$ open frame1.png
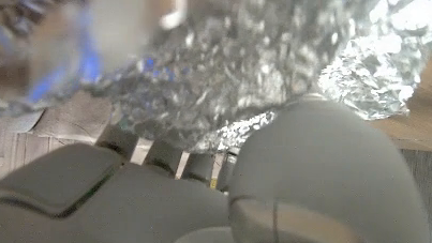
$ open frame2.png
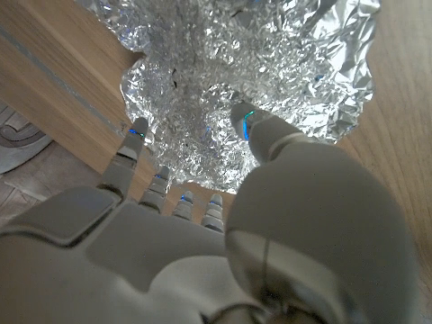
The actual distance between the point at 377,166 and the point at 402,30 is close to 4 inches.
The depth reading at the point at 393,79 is 6 inches.
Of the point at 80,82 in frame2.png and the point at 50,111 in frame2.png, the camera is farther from the point at 50,111 in frame2.png.
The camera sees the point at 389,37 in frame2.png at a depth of 5 inches.
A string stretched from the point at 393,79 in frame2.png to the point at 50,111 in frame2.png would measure 18 inches.
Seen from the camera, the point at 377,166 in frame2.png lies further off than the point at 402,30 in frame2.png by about 3 inches.
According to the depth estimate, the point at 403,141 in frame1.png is 22 inches from the camera.
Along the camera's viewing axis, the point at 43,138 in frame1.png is 20 inches out.
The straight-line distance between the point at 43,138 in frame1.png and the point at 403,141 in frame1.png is 32 inches.
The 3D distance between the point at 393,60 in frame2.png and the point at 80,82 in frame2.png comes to 12 inches.
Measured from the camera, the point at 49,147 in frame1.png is 20 inches away.
